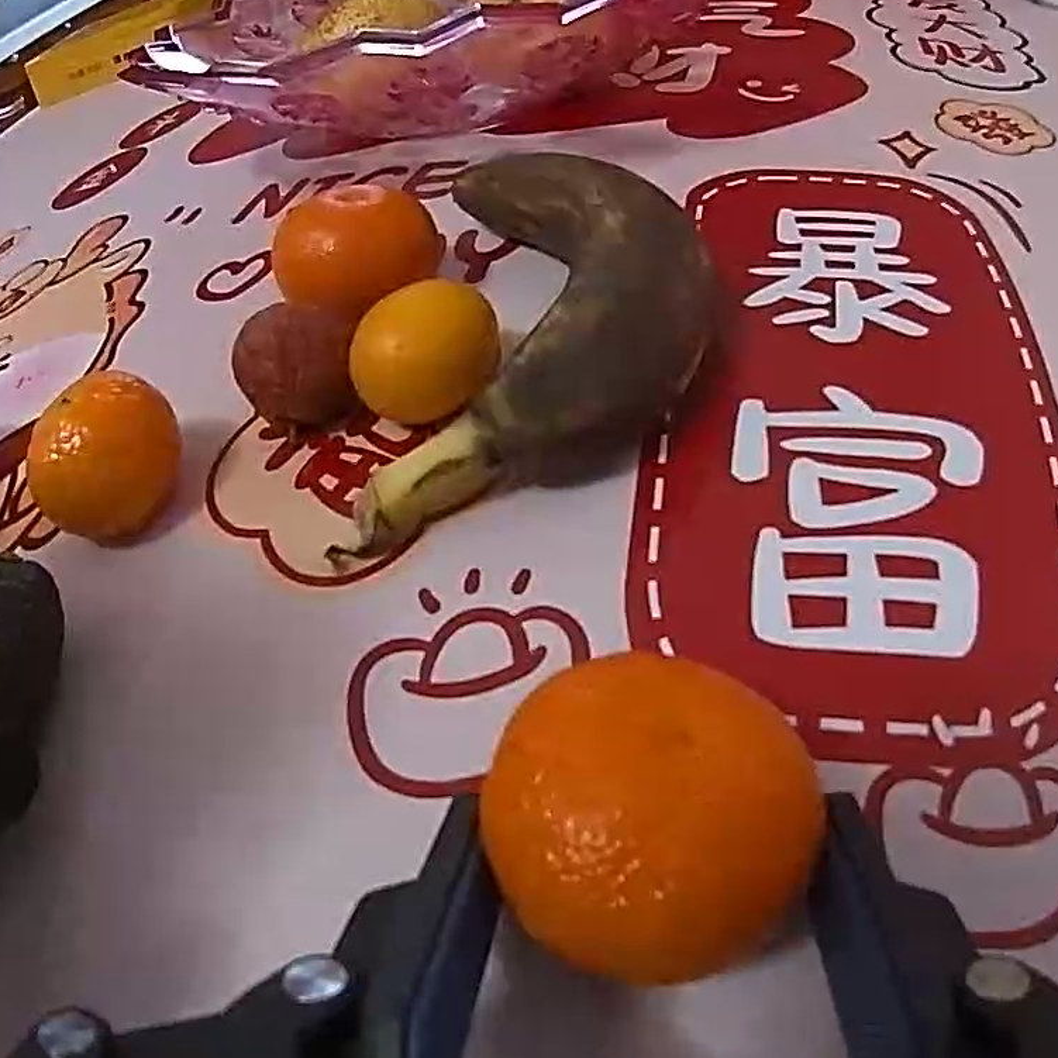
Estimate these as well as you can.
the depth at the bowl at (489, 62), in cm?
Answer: 22.5 cm.
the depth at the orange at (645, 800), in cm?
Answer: 9.9 cm.
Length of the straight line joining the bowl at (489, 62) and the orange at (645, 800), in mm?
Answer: 230 mm.
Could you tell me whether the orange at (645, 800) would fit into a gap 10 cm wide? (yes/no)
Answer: Yes.
